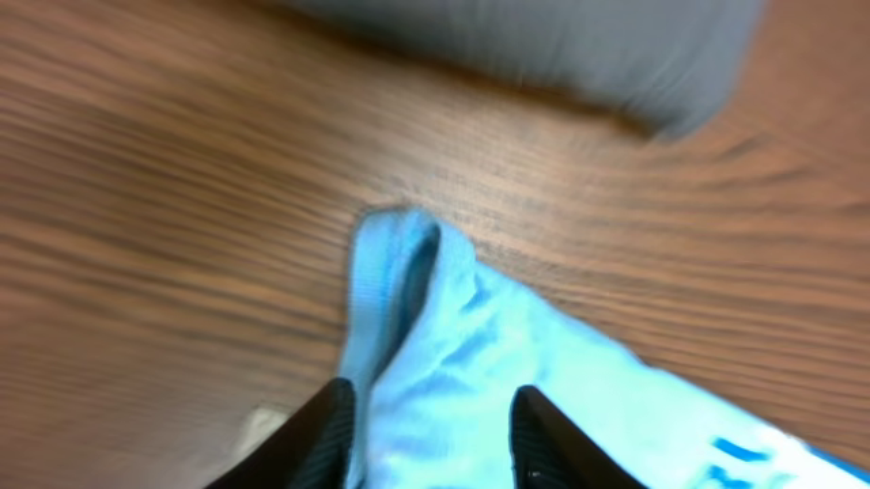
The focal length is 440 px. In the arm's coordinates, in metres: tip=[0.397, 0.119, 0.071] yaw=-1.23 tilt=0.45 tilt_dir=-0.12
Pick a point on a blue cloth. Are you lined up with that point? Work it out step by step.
Blue cloth: pixel (457, 338)
Spot straight below the gripper: (396, 331)
Error right in the picture ≈ 0.022 m
Error up in the picture ≈ -0.003 m
Picture right, in the arm's axes = (cos(yaw), sin(yaw)) = (cos(-1.23), sin(-1.23)) = (0.334, -0.942)
Picture up, in the arm's axes = (-sin(yaw), cos(yaw)) = (0.942, 0.334)
Move = error right × picture right + error up × picture up = 0.022 × (0.334, -0.942) + (-0.003) × (0.942, 0.334) = (0.005, -0.022) m
New position = tip + move = (0.397, 0.119) + (0.005, -0.022) = (0.402, 0.097) m
Length of the move = √(0.005² + (-0.022)²) = 0.023 m
Lined up (within 0.02 m)? 0.023 ≥ 0.02, so no
